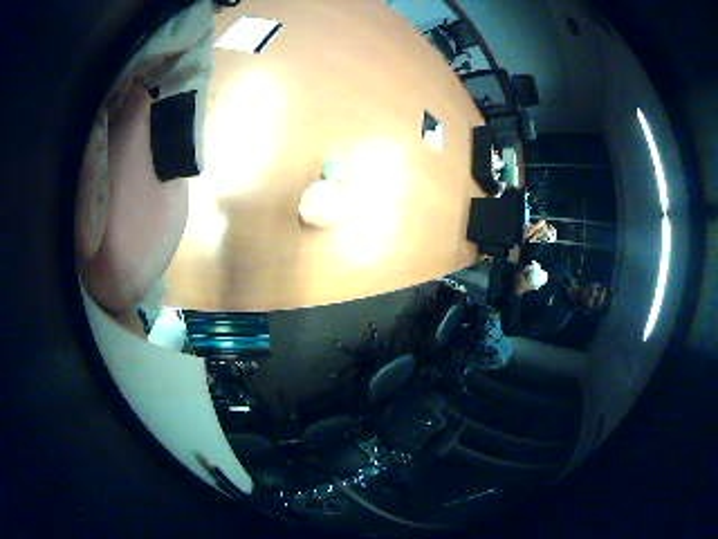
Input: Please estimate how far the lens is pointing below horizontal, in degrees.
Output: 51°
